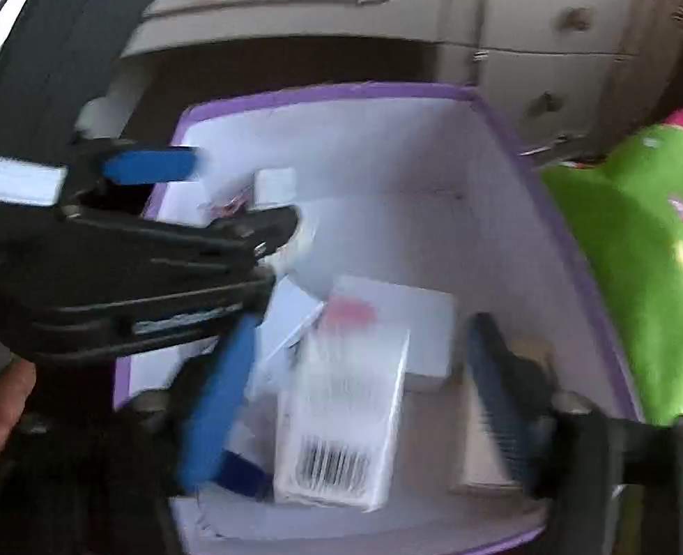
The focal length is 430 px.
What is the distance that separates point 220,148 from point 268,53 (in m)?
0.22

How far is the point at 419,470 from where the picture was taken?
0.24m

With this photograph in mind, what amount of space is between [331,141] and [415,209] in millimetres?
95

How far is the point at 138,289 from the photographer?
0.320 ft

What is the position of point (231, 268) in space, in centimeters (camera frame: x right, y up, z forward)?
(-3.3, 0.2, 12.5)

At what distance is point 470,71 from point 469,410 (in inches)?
13.07

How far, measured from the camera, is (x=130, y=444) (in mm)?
70

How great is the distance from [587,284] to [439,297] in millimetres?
106

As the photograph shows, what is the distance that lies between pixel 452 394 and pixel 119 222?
0.730 feet

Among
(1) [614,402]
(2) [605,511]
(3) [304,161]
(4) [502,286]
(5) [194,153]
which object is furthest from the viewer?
(3) [304,161]

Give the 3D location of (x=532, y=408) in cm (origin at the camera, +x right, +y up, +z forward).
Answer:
(4.0, -2.9, 8.3)

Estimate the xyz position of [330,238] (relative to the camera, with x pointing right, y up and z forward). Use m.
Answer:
(-0.009, 0.032, 0.355)

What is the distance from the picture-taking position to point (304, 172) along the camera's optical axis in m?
0.36

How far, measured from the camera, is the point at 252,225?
15.4cm

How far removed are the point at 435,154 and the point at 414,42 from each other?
14.2cm

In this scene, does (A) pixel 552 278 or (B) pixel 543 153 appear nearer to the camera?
(A) pixel 552 278

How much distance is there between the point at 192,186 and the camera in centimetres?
32.7

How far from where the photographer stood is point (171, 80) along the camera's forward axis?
24.49 inches

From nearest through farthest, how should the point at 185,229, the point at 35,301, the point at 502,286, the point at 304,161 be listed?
the point at 35,301 → the point at 185,229 → the point at 502,286 → the point at 304,161

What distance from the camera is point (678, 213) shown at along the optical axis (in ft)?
0.62

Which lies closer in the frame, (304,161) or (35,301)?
(35,301)

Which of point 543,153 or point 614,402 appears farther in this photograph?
point 543,153

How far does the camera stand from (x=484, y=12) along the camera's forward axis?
33.4 centimetres
